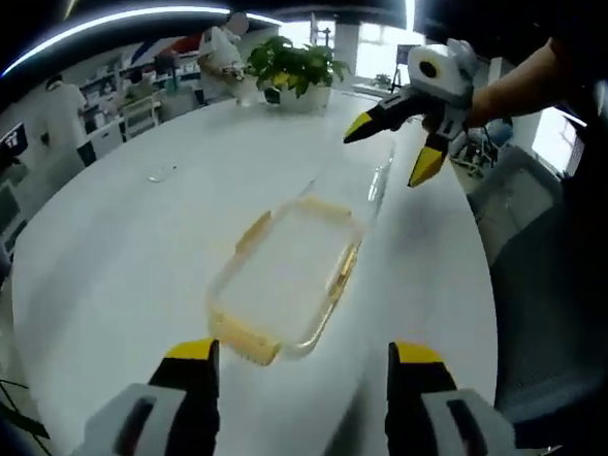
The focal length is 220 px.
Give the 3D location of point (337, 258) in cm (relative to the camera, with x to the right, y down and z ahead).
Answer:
(3.5, 3.2, 22.9)

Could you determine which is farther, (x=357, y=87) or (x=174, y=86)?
(x=357, y=87)

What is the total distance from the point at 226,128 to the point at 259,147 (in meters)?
0.229

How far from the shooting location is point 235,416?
0.110 meters

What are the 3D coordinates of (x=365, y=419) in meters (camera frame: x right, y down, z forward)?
(0.046, 0.142, 0.111)

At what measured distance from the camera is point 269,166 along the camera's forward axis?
38.6 cm

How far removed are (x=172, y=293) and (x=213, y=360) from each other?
5.45 inches

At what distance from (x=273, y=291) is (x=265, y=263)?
0.114ft

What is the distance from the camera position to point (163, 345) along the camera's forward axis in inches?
5.69

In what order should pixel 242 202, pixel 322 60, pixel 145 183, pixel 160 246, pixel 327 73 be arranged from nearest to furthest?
1. pixel 160 246
2. pixel 242 202
3. pixel 145 183
4. pixel 322 60
5. pixel 327 73

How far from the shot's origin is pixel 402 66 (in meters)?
2.367

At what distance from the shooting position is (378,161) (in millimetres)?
433

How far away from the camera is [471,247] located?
0.837 feet

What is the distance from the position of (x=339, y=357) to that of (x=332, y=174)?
295 mm

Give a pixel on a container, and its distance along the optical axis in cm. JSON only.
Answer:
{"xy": [286, 279], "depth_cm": 20.7}

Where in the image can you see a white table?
(113,245)

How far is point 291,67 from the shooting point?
0.608m

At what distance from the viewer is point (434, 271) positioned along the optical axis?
0.722 ft

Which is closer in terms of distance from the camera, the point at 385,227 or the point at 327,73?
the point at 385,227
